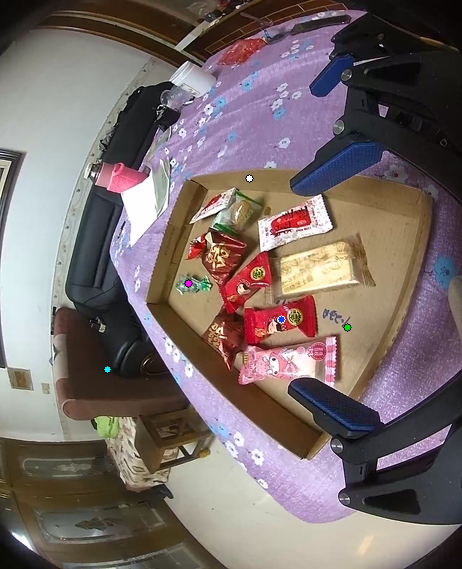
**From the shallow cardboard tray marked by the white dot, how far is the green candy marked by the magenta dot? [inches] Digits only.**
6.0

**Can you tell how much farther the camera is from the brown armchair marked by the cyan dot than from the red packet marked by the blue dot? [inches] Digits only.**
38.6

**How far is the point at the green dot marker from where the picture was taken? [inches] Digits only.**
6.0

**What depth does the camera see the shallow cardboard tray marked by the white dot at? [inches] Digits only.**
8.8

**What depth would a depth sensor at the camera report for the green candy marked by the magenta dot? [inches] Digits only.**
11.1

